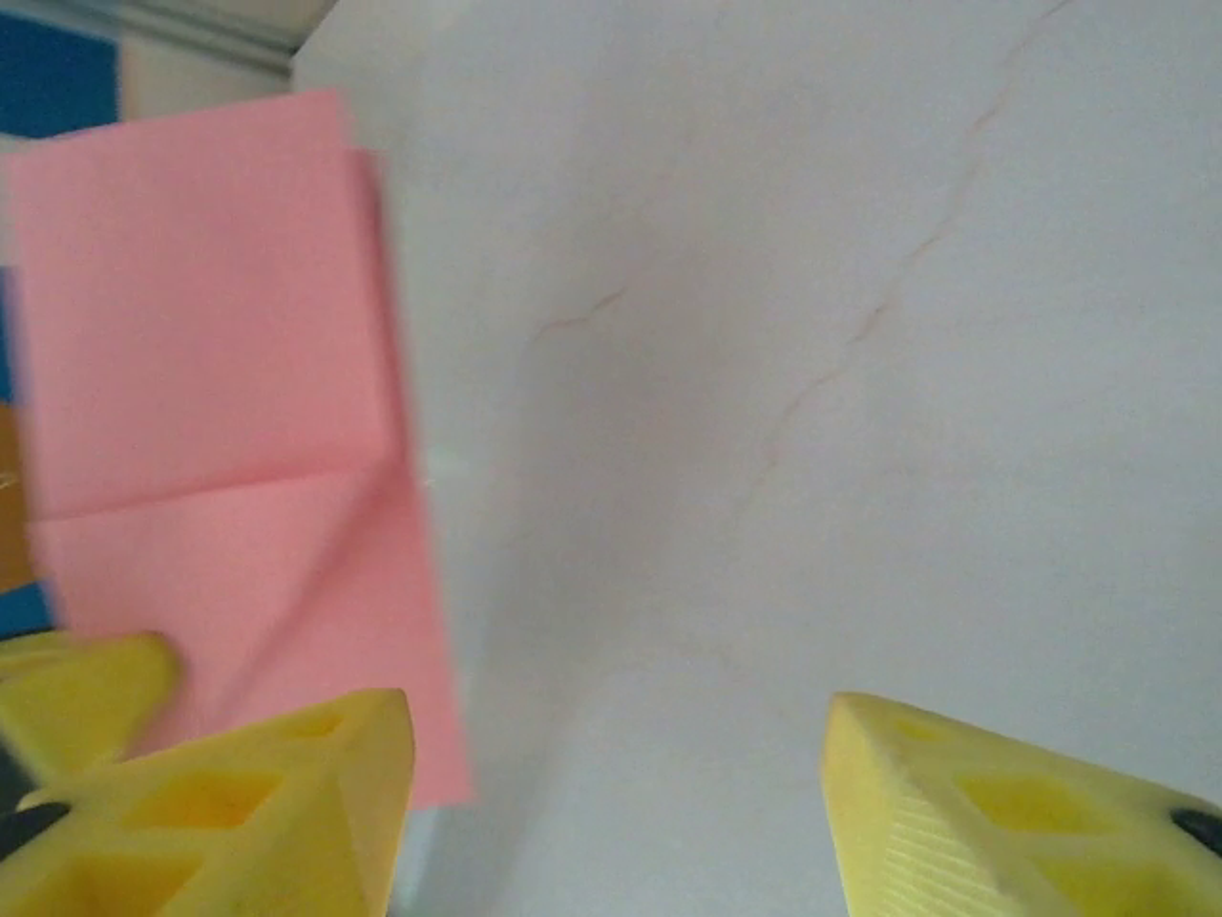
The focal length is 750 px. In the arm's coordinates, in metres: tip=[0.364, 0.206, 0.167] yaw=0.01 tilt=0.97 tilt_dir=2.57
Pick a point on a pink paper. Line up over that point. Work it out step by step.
Pink paper: at (231, 507)
Going straight down, the gripper lands at: (1083, 591)
Gap right in the image ≈ -0.138 m
Gap up in the image ≈ 0.021 m
Image right, in the arm's axes = (cos(yaw), sin(yaw)) = (cos(0.01), sin(0.01)) = (1.000, 0.010)
Image up, in the arm's axes = (-sin(yaw), cos(yaw)) = (-0.010, 1.000)
Move = gap right * image right + gap up * image up = -0.138 * (1.000, 0.010) + 0.021 * (-0.010, 1.000) = (-0.138, 0.020) m
Goal = tip + move = (0.364, 0.206) + (-0.138, 0.020) = (0.226, 0.226) m
Distance to move = sqrt((-0.138)^2 + 0.020^2) = 0.139 m
Lined up before the move (within 0.02 m)? 0.139 >= 0.02, so no
